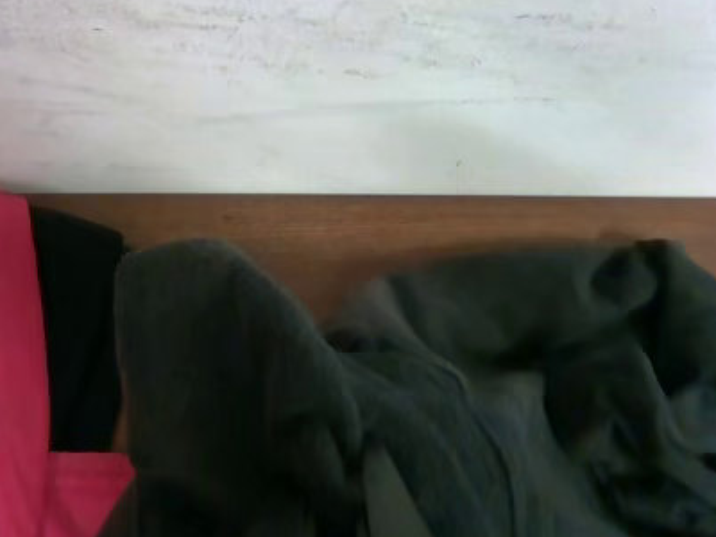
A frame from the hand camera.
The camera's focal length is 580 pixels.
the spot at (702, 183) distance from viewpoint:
40.8 centimeters
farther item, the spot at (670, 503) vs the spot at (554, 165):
the spot at (554, 165)
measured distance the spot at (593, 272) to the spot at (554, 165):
7.3 centimeters
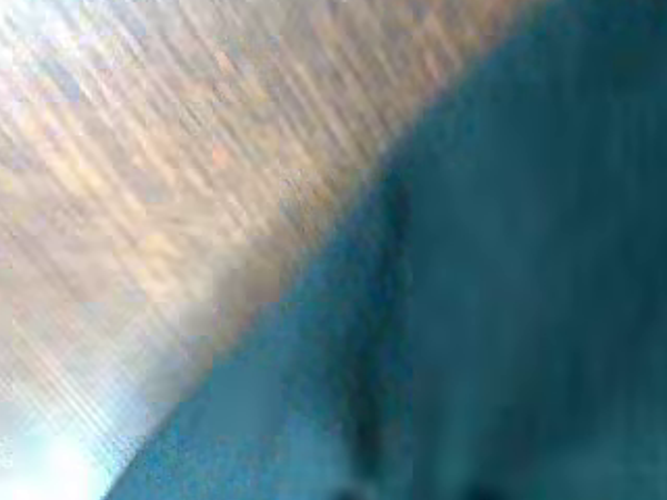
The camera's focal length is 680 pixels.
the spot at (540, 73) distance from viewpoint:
8.2 centimeters
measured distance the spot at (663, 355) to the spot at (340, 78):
5.9 centimeters
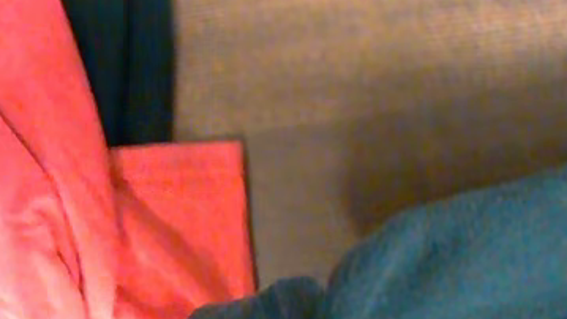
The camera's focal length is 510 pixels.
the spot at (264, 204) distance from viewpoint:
22.9 centimeters
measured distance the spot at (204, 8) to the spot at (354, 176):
9.9 centimeters
